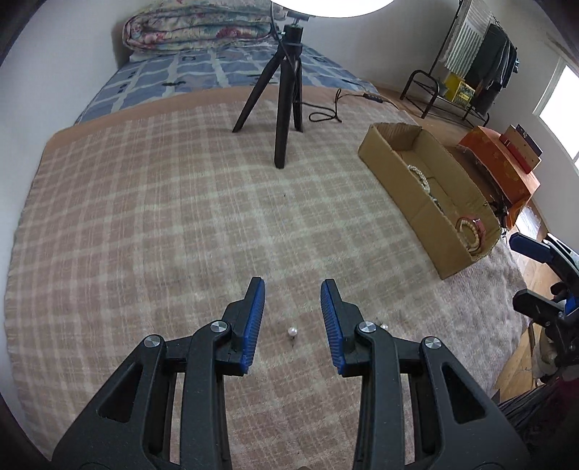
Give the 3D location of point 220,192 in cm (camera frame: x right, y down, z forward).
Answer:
(-8.6, -4.4, 26.5)

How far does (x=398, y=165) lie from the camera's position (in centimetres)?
27.5

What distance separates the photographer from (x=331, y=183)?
30.8 centimetres

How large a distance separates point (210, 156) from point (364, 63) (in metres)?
1.921

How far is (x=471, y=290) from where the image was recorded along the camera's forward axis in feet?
0.831

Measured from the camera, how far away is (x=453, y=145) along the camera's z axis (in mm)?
1363

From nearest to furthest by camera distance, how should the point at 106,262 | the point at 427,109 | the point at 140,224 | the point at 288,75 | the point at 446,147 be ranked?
the point at 106,262, the point at 140,224, the point at 288,75, the point at 446,147, the point at 427,109

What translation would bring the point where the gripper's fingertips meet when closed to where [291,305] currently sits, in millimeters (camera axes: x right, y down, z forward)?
(1, 40, 76)

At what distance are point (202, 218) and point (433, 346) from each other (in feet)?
0.790

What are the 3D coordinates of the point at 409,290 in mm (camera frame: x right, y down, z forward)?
(145, 77, 237)

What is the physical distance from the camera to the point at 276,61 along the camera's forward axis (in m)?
0.235

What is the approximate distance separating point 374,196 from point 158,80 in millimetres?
677

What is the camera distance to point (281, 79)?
245 millimetres

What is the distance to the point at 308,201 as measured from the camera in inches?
11.10

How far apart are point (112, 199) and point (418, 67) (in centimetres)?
257.0

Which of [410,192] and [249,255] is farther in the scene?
[410,192]

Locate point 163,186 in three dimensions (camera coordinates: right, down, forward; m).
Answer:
(-0.165, -0.054, 0.253)

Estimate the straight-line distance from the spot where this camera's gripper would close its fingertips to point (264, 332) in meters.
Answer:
0.087

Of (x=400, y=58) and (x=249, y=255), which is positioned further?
(x=400, y=58)

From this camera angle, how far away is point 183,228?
22.8 cm

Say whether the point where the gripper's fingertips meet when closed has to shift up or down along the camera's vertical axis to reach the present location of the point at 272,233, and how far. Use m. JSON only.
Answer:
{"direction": "up", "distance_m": 0.029}

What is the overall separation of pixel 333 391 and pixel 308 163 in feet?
0.972

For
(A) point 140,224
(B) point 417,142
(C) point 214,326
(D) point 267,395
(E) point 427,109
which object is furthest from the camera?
(E) point 427,109

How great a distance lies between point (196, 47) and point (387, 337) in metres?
1.156

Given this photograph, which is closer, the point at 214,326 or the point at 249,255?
the point at 214,326

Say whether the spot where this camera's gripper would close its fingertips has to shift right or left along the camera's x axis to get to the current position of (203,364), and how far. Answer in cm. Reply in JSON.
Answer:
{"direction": "left", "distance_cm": 2.7}

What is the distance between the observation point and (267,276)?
21.8cm
